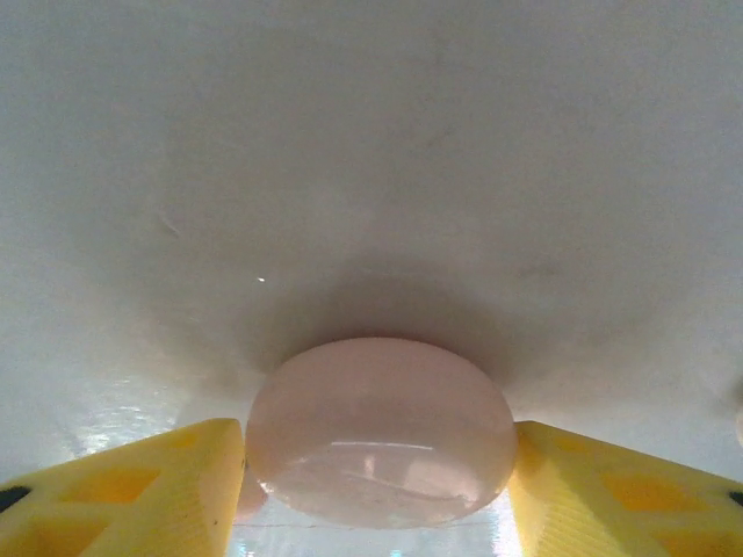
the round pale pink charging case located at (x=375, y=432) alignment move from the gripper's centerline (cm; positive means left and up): (0.0, 2.1)
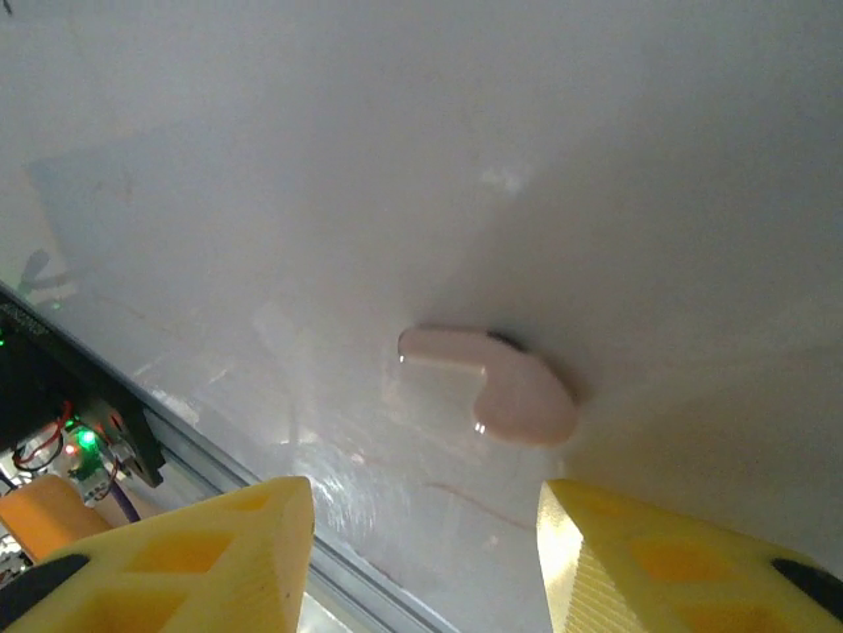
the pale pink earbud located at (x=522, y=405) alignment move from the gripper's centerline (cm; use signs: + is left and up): (-1.5, 2.4)
